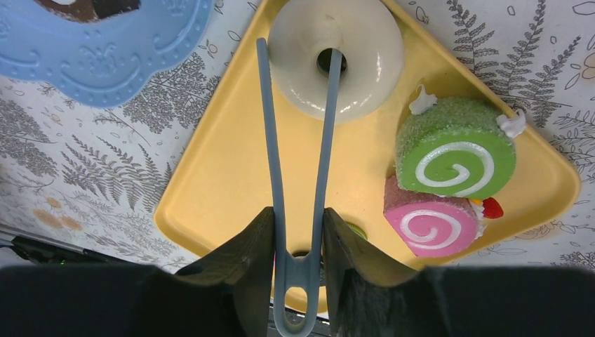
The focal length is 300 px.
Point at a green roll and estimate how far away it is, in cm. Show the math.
Position in the image: (455, 157)
Edge pixels: (452, 196), (461, 97)
Size in pixels = √((461 - 452)² + (196 - 97)²) = 99 px
Physical size ≈ 5.5 cm
Depth = focal length × physical size / size in pixels = 300 × 5.5 / 99 = 16.7 cm
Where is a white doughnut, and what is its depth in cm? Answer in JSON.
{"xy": [350, 26], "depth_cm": 13.0}
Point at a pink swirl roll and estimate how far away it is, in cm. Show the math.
Position in the image: (434, 222)
Edge pixels: (385, 210), (475, 237)
Size in pixels = √((475 - 385)² + (237 - 210)²) = 94 px
Physical size ≈ 5.9 cm
Depth = focal length × physical size / size in pixels = 300 × 5.9 / 94 = 18.8 cm
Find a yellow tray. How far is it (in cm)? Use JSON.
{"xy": [217, 193], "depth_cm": 27.7}
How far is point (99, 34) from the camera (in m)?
0.196
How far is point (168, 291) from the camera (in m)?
0.037
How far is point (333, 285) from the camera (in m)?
0.095
